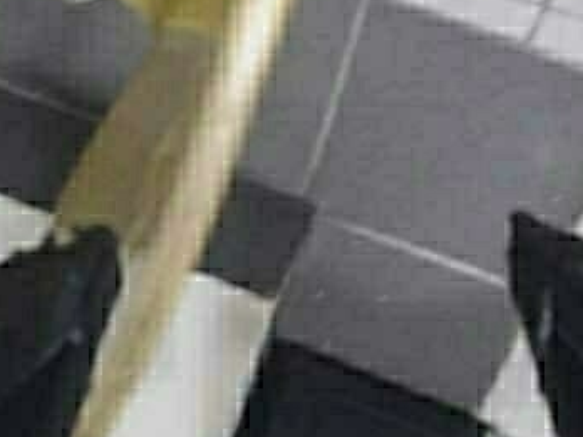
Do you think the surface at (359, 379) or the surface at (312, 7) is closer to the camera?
The surface at (312, 7).
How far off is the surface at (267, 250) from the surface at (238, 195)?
Around 3.3 in.
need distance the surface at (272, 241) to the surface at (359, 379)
Around 10.1 in.
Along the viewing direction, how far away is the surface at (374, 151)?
Around 44.4 in.
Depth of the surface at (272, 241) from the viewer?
Around 44.4 in.
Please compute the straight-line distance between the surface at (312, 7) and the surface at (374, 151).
Around 6.7 in.
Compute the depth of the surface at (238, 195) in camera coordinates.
Around 45.9 in.
